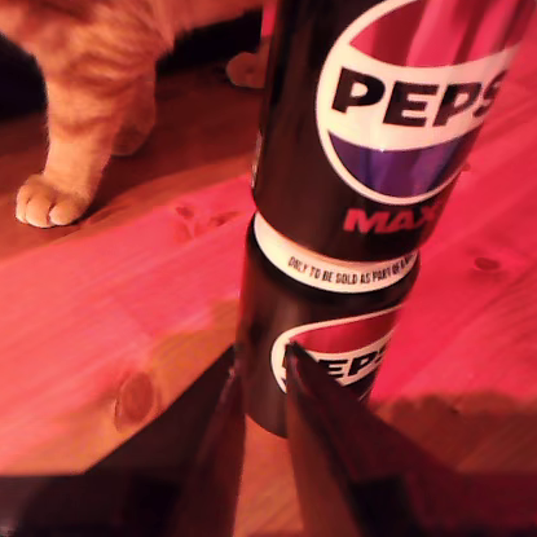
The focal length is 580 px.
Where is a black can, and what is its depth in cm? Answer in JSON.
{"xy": [406, 12], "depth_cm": 12.2}
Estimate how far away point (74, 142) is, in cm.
31.5
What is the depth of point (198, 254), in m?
0.346
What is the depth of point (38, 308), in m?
0.307
